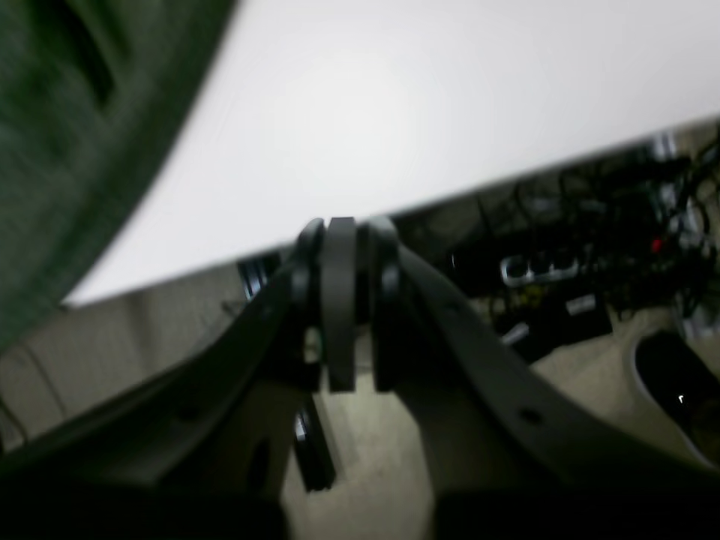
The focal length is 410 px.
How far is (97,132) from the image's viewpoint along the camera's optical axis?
17.5cm

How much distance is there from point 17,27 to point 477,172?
0.20 metres

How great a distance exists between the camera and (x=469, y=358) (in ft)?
0.22

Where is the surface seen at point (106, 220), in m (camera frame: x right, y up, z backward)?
(-0.105, 0.021, -0.175)

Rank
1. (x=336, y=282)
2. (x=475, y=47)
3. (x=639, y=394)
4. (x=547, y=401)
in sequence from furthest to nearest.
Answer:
(x=639, y=394) > (x=475, y=47) > (x=336, y=282) > (x=547, y=401)

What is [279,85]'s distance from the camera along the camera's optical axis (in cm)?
15.6

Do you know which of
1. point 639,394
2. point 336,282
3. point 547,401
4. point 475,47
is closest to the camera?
point 547,401

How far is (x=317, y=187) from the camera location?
15.6 cm

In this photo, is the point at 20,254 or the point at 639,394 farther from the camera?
the point at 639,394

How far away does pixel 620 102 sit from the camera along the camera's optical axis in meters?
0.13

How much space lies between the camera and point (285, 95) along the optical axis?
0.16m

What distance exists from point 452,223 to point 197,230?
2.144 feet

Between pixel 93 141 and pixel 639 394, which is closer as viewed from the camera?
pixel 93 141

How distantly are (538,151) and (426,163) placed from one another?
0.04m

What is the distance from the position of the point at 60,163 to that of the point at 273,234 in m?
0.10

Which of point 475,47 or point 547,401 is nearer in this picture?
point 547,401

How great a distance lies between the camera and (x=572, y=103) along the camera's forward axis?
0.448 feet

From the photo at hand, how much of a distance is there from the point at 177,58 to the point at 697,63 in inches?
7.34

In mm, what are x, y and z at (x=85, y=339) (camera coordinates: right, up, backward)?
(-543, -138, -838)

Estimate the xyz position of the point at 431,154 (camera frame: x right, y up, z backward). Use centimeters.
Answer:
(2.6, 4.2, -14.7)

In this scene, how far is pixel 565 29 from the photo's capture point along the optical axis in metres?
0.14

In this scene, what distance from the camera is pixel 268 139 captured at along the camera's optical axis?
0.520ft

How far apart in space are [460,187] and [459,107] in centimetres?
2.8
